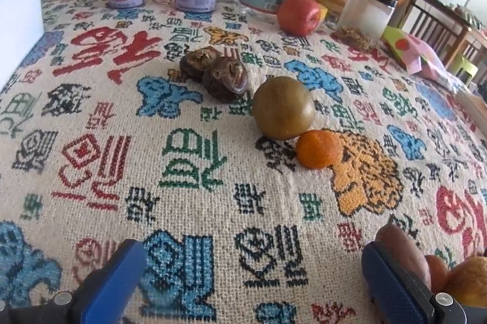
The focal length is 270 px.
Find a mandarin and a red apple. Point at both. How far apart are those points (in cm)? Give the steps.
Mandarin: pixel (315, 149), depth ≈ 18.8 cm
Red apple: pixel (298, 14), depth ≈ 32.9 cm
Difference in the image plane ≈ 20.4 cm
Depth difference = 32.9 - 18.8 = 14.1 cm
Total distance = sqrt(difference in the image plane^2 + depth difference^2) = sqrt(20.4^2 + 14.1^2) = 24.8 cm
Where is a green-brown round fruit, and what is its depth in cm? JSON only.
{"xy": [283, 114], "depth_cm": 18.1}
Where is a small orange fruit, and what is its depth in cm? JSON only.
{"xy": [436, 271], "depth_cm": 13.7}
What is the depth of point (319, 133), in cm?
19.4
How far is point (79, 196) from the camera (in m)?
0.139
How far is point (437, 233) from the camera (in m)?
0.190
